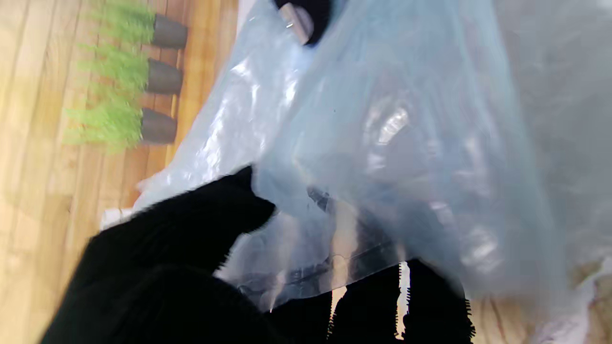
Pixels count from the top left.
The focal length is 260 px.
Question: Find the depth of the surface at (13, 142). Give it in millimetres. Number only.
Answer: 331

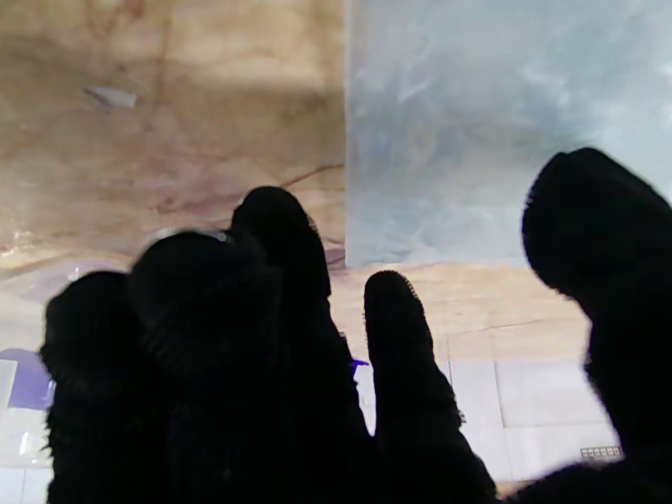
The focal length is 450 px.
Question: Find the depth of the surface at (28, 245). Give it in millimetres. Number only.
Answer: 149

